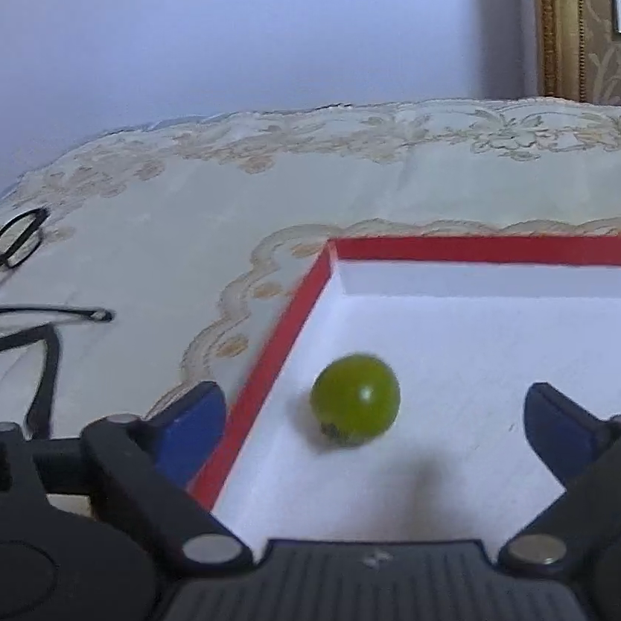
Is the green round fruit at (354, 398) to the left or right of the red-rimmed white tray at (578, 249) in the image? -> left
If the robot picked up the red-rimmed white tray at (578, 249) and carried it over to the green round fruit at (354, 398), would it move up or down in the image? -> down
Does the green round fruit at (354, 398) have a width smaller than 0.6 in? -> no
